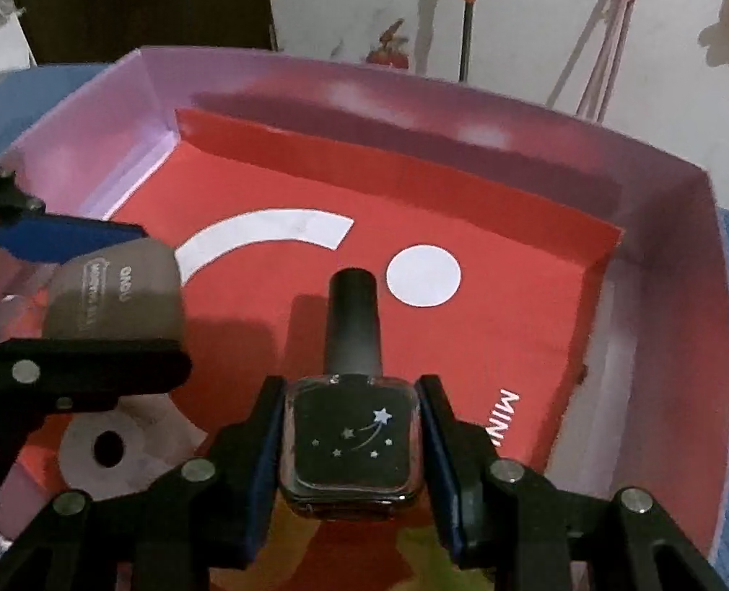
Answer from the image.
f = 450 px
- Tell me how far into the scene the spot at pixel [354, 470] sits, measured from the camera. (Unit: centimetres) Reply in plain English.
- Depth: 10 centimeters.
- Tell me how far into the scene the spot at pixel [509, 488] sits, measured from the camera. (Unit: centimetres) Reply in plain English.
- Depth: 7 centimeters.
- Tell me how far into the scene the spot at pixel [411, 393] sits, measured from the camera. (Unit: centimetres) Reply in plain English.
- Depth: 11 centimeters.
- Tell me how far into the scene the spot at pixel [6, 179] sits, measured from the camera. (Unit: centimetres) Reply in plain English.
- Depth: 12 centimeters.
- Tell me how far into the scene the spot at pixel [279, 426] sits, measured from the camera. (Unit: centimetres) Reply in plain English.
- Depth: 10 centimeters.
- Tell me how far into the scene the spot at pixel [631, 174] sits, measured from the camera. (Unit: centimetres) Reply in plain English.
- Depth: 16 centimeters.
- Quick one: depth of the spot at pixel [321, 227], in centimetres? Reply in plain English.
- Around 21 centimeters.
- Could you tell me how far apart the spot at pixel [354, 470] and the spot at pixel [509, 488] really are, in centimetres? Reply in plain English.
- Close to 4 centimeters.
